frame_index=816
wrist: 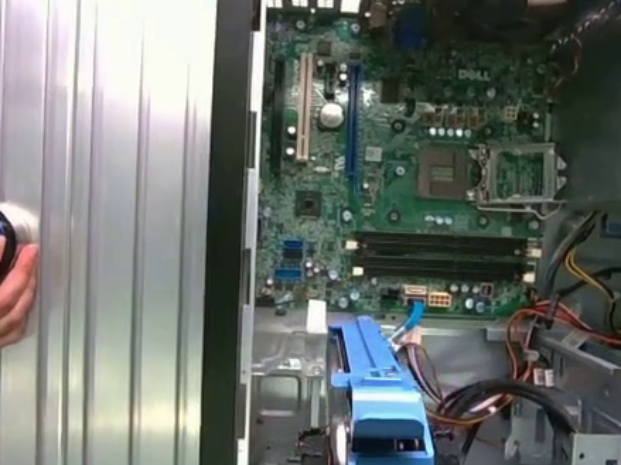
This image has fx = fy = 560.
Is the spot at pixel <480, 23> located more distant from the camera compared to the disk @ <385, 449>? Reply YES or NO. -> YES
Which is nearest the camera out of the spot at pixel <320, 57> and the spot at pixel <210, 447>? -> The spot at pixel <210, 447>
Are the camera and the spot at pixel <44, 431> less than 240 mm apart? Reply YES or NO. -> NO
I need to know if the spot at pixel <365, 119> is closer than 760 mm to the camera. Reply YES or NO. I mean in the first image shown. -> YES
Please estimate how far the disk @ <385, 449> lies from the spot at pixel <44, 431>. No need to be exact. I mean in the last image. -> 452 mm
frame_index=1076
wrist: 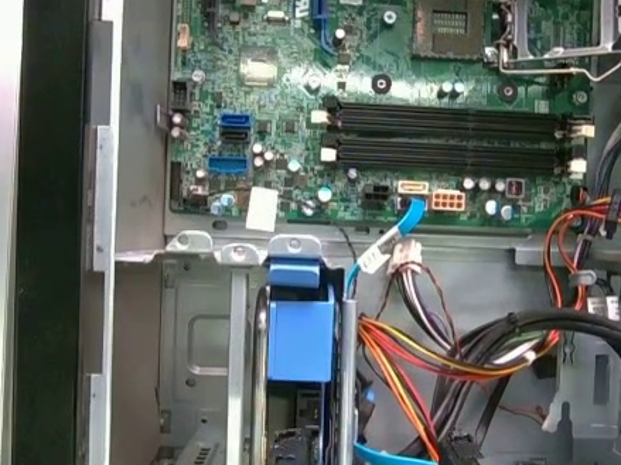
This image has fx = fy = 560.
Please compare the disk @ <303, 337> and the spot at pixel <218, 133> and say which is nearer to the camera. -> The disk @ <303, 337>
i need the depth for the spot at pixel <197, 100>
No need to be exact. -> 332 mm
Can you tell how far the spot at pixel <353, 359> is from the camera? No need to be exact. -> 199 mm
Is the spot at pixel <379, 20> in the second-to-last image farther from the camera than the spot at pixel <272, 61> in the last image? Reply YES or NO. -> YES
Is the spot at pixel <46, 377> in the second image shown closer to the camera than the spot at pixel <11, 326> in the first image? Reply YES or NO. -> YES
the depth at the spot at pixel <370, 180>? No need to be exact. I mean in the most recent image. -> 330 mm
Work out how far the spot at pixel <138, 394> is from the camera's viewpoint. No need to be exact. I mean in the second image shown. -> 290 mm
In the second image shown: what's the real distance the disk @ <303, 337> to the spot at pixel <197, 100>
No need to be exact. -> 194 mm
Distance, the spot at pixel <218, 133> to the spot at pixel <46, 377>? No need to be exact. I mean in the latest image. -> 193 mm
